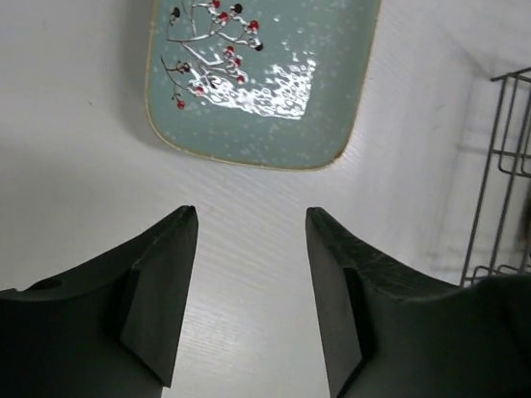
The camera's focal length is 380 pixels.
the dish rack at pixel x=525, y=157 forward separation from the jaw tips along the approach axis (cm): 15.2
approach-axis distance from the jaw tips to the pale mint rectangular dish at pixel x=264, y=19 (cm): 14.0
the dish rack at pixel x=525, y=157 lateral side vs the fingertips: right
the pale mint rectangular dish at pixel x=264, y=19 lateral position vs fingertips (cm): right by 0.7
